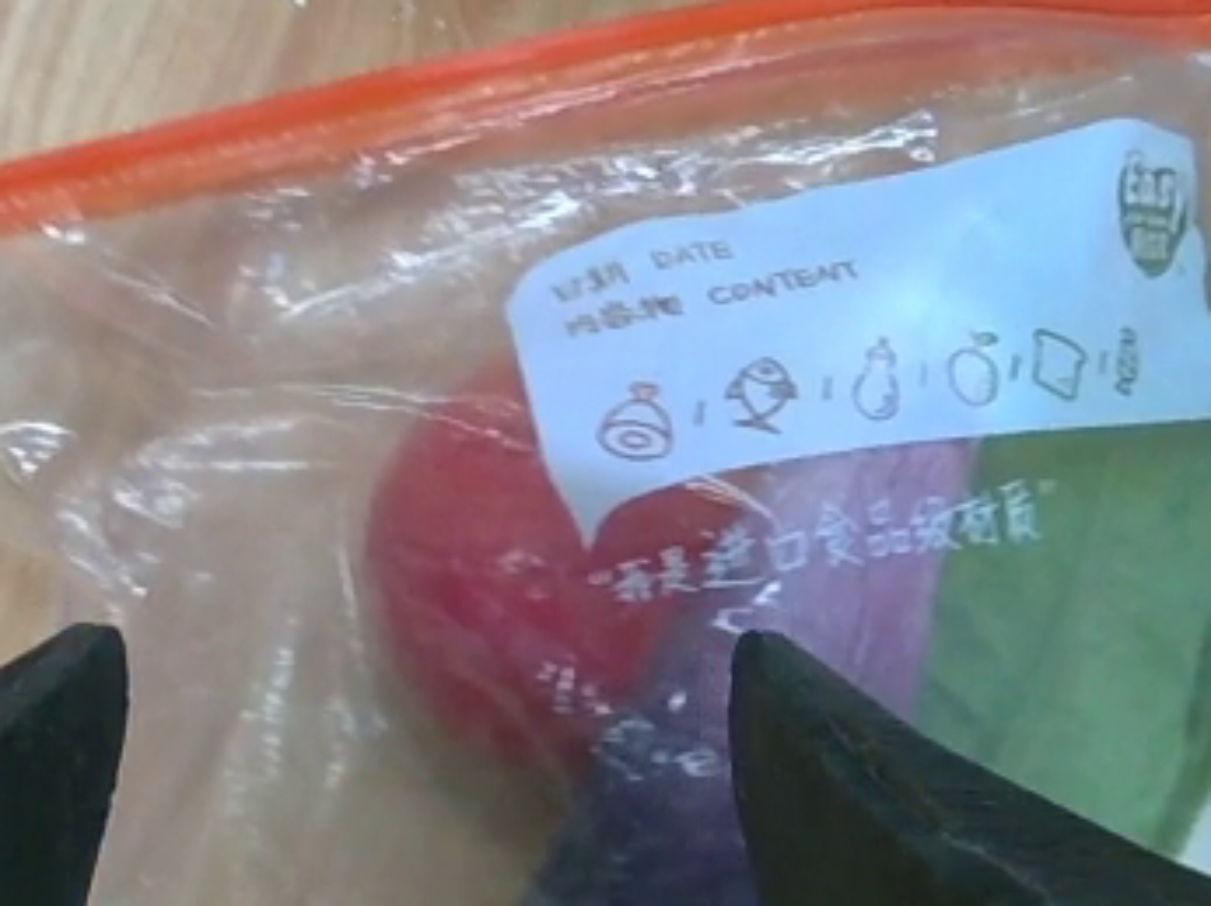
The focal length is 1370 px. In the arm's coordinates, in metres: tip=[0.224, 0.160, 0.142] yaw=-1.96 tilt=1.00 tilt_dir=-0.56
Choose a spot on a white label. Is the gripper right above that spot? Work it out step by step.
White label: at (1016, 288)
Going straight down, the gripper lands at: (281, 657)
Offset right in the image ≈ 0.100 m
Offset up in the image ≈ 0.057 m
Image right, in the arm's axes = (cos(yaw), sin(yaw)) = (cos(-1.96), sin(-1.96)) = (-0.379, -0.925)
Image up, in the arm's axes = (-sin(yaw), cos(yaw)) = (0.925, -0.379)
Move = offset right · image right + offset up · image up = 0.100 · (-0.379, -0.925) + 0.057 · (0.925, -0.379) = (0.015, -0.114) m
New position = tip + move = (0.224, 0.160) + (0.015, -0.114) = (0.239, 0.046) m
Distance to move = √(0.015² + (-0.114)²) = 0.115 m
Lined up (within 0.02 m)? 0.115 ≥ 0.02, so no
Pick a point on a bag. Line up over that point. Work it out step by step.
Bag: at (439, 393)
Going straight down, the gripper lands at: (281, 657)
Offset right in the image ≈ 0.019 m
Offset up in the image ≈ 0.045 m
Image right, in the arm's axes = (cos(yaw), sin(yaw)) = (cos(-1.96), sin(-1.96)) = (-0.379, -0.925)
Image up, in the arm's axes = (-sin(yaw), cos(yaw)) = (0.925, -0.379)
Move = offset right · image right + offset up · image up = 0.019 · (-0.379, -0.925) + 0.045 · (0.925, -0.379) = (0.034, -0.035) m
New position = tip + move = (0.224, 0.160) + (0.034, -0.035) = (0.258, 0.125) m
Distance to move = √(0.034² + (-0.035)²) = 0.049 m
Lined up already (within 0.02 m)? 0.049 ≥ 0.02, so no
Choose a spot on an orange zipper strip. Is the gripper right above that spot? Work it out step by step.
Orange zipper strip: at (456, 96)
Going straight down, the gripper lands at: (281, 657)
Offset right in the image ≈ 0.016 m
Offset up in the image ≈ 0.089 m
Image right, in the arm's axes = (cos(yaw), sin(yaw)) = (cos(-1.96), sin(-1.96)) = (-0.379, -0.925)
Image up, in the arm's axes = (-sin(yaw), cos(yaw)) = (0.925, -0.379)
Move = offset right · image right + offset up · image up = 0.016 · (-0.379, -0.925) + 0.089 · (0.925, -0.379) = (0.076, -0.049) m
New position = tip + move = (0.224, 0.160) + (0.076, -0.049) = (0.300, 0.111) m
Distance to move = √(0.076² + (-0.049)²) = 0.090 m
Lined up (within 0.02 m)? 0.090 ≥ 0.02, so no
